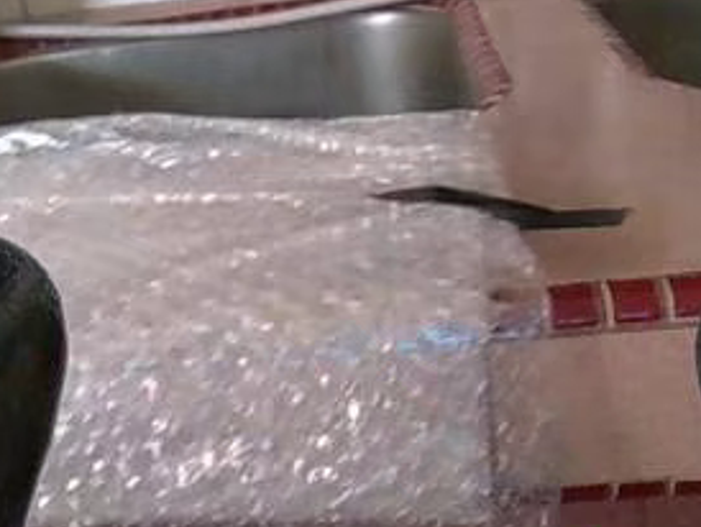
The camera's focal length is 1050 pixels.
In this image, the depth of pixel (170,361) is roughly 12 inches.
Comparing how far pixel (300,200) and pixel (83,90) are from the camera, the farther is pixel (83,90).
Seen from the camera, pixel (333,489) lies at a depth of 12 inches.
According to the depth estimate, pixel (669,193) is 15 inches from the camera.
